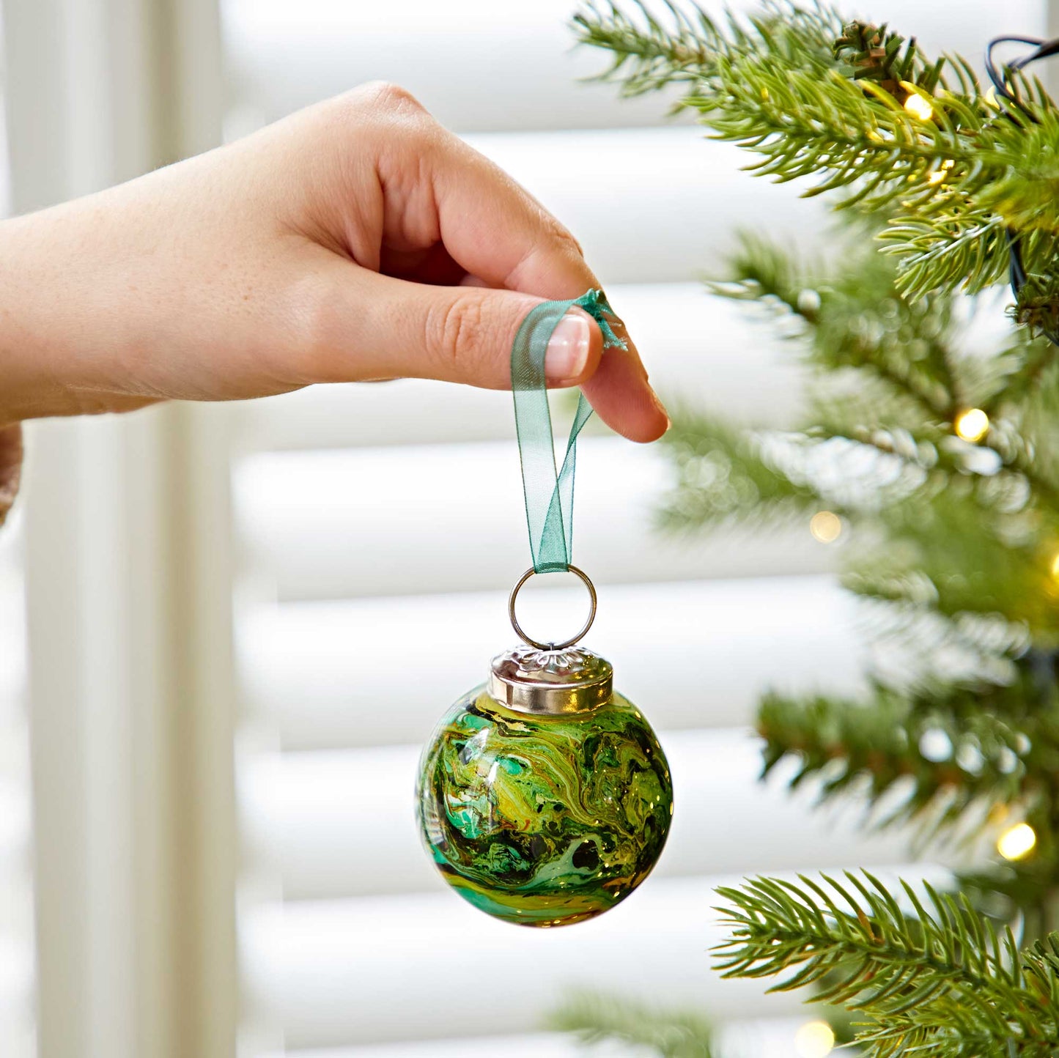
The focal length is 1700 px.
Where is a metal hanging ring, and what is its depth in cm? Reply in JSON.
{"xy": [552, 645], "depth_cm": 35.8}
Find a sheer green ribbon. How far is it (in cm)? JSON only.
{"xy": [537, 430], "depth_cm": 33.1}
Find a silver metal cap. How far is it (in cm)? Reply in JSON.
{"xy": [551, 680], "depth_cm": 34.2}
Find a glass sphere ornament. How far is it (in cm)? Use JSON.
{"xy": [544, 789], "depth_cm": 33.1}
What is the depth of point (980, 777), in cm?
38.7
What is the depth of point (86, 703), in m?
0.533
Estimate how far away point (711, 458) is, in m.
0.456
